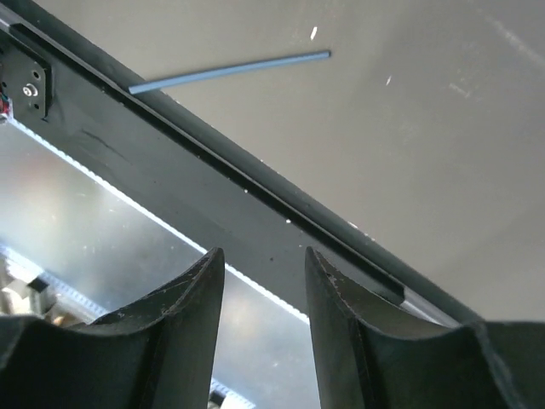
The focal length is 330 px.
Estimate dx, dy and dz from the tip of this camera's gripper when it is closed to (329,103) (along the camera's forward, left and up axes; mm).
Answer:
(106, -48, 100)

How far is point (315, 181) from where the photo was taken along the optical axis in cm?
30.3

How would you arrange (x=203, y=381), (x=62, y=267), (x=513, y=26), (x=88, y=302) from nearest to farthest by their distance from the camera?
(x=203, y=381) → (x=513, y=26) → (x=62, y=267) → (x=88, y=302)

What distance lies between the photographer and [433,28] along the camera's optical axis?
0.204 metres

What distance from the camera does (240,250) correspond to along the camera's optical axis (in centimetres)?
39.0

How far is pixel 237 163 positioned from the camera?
12.94 inches

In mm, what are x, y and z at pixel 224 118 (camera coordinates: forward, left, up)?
(297, 43, 79)

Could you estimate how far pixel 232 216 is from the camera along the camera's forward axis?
1.190ft

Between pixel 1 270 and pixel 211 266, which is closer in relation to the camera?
pixel 211 266

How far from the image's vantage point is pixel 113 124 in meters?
0.344

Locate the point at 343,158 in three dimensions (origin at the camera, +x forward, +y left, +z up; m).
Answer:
(0.279, -0.059, 0.041)

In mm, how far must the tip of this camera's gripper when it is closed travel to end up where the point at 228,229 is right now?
232

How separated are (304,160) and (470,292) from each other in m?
0.205

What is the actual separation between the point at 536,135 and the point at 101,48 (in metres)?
0.352

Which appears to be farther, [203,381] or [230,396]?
[230,396]

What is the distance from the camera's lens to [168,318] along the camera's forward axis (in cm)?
7.2

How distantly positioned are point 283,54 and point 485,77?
0.136m

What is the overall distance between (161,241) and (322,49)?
1.023 feet

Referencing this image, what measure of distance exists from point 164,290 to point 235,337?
0.472 metres

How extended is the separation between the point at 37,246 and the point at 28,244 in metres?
0.022

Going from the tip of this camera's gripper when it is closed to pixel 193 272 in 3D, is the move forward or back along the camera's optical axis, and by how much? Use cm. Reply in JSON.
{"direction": "back", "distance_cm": 4.0}

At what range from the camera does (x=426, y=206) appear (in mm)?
279

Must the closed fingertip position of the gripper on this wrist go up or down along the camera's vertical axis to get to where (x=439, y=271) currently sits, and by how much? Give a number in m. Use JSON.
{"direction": "down", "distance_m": 0.041}

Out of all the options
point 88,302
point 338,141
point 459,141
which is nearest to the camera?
point 459,141

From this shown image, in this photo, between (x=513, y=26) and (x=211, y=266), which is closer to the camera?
(x=211, y=266)

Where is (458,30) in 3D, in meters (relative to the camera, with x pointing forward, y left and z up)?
(0.200, -0.113, 0.107)

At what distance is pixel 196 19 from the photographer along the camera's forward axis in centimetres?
25.2
